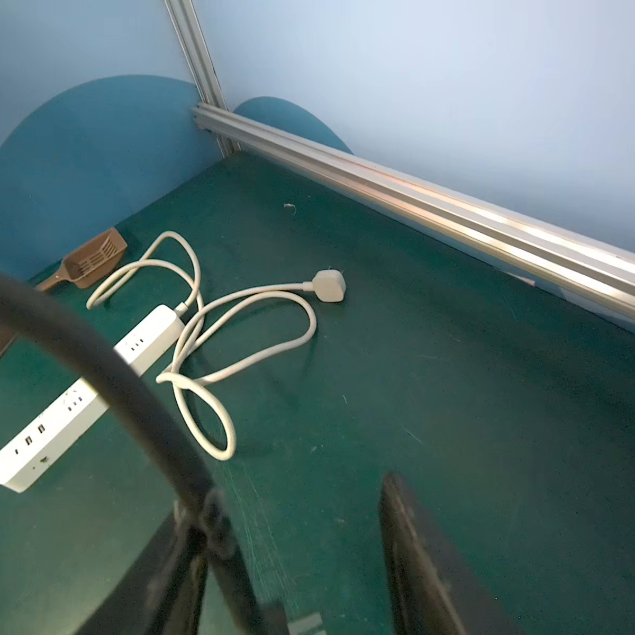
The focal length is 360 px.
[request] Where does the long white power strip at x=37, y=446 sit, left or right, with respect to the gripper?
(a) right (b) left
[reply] b
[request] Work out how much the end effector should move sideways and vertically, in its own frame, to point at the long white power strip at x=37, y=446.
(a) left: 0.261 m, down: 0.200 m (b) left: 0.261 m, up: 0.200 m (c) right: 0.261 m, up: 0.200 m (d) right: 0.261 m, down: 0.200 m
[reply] a
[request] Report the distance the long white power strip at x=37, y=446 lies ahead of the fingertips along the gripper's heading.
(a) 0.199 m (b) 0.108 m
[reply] a
